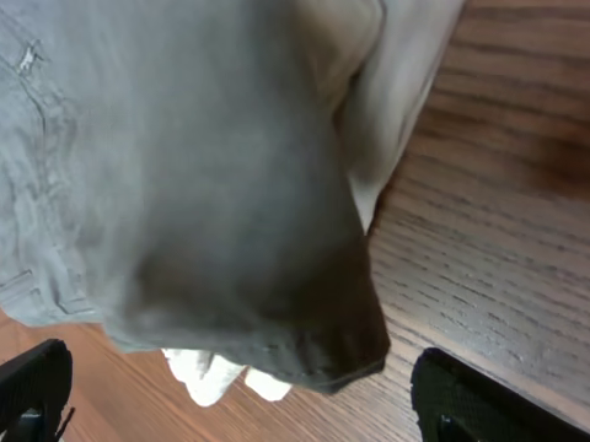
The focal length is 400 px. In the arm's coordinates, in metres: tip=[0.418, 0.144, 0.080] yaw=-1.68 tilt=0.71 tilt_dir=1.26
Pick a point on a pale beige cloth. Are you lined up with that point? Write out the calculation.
Pale beige cloth: pixel (390, 62)
Going straight down, the gripper lands at: (381, 258)
Error right in the picture ≈ 0.000 m
Error up in the picture ≈ 0.070 m
Picture right, in the arm's axes = (cos(yaw), sin(yaw)) = (cos(-1.68), sin(-1.68)) = (-0.109, -0.994)
Picture up, in the arm's axes = (-sin(yaw), cos(yaw)) = (0.994, -0.109)
Move = error right × picture right + error up × picture up = 0.000 × (-0.109, -0.994) + 0.070 × (0.994, -0.109) = (0.070, -0.008) m
New position = tip + move = (0.418, 0.144) + (0.070, -0.008) = (0.488, 0.136) m
Length of the move = √(0.070² + (-0.008)²) = 0.070 m
Lined up (within 0.02 m)? 0.070 ≥ 0.02, so no
